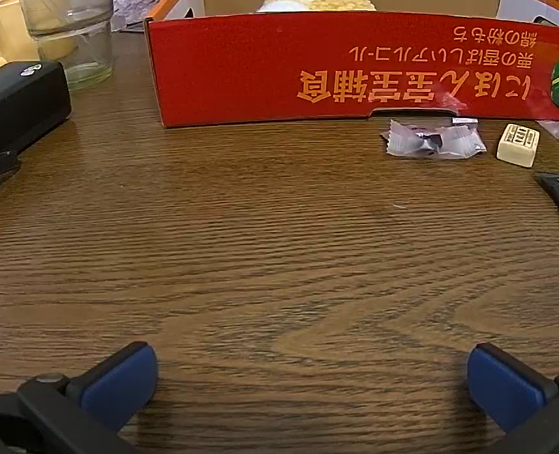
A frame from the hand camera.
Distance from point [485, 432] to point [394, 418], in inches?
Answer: roughly 1.2 inches
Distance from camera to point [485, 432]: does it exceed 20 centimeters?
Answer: no
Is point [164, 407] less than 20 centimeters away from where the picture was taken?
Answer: yes
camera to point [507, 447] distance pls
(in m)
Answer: roughly 0.067 meters
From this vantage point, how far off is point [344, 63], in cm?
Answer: roughly 27.8 centimeters
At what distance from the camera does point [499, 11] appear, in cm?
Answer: roughly 45.9 centimeters
